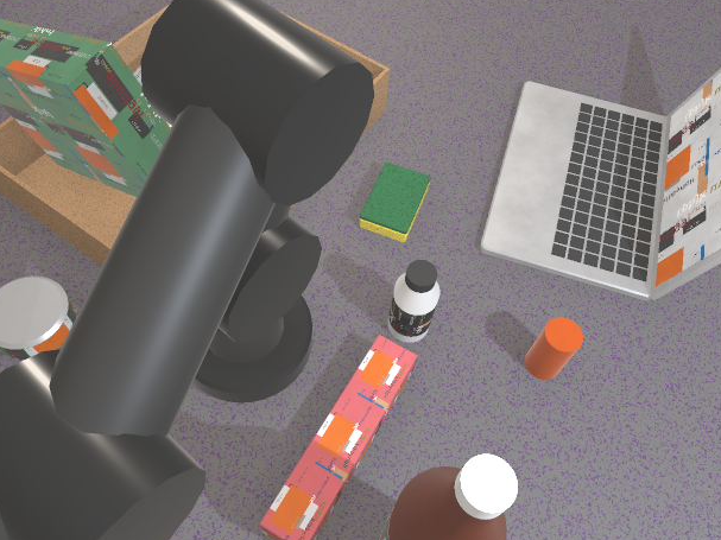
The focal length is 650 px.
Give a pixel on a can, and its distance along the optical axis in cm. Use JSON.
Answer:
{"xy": [29, 317], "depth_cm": 66.0}

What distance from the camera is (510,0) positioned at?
102.6 cm

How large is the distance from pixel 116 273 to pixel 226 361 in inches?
10.67

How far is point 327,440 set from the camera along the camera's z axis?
0.61m

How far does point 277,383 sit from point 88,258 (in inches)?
10.94

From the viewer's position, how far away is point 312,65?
391 mm

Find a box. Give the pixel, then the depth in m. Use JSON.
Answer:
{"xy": [71, 100], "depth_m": 0.576}

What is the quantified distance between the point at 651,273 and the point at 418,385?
1.017ft

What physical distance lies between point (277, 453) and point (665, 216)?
531 millimetres

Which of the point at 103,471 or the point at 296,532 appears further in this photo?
the point at 296,532

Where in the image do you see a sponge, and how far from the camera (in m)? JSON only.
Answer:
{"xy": [394, 202], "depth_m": 0.776}

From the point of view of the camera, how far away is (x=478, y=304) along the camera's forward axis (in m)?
0.74

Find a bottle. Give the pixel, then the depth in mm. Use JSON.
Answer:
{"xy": [413, 302], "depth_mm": 639}

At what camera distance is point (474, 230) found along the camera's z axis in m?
0.79

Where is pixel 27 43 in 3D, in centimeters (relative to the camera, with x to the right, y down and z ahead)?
(-32.0, -21.8, 62.3)

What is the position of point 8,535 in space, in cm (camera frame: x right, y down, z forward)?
(-19.5, 14.7, 35.8)

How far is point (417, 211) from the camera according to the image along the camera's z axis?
789mm

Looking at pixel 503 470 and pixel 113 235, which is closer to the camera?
pixel 503 470

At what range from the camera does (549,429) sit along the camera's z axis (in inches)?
26.28

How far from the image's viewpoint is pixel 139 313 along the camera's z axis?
0.38 m

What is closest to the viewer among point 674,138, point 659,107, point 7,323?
point 7,323
